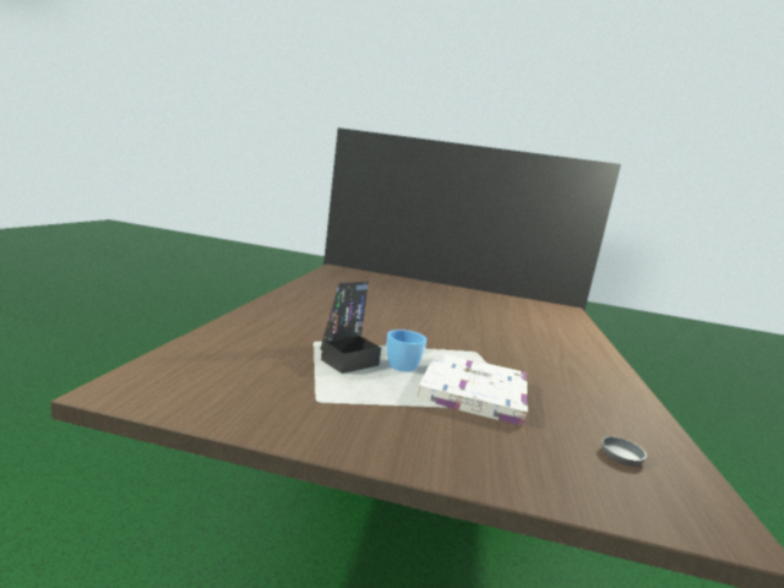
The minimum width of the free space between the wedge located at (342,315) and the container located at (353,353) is 0.008 m.
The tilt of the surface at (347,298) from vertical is 0 degrees.
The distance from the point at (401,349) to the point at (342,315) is 0.134 m.
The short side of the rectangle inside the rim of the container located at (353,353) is 0.065 m.
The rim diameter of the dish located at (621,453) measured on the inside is 0.058 m.
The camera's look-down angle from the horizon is 14 degrees.
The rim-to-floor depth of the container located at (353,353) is 0.036 m.
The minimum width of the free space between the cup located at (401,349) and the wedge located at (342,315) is 0.067 m.
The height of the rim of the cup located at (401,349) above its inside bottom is 0.057 m.
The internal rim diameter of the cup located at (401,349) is 0.067 m.
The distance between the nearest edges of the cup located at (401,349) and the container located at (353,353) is 0.011 m.
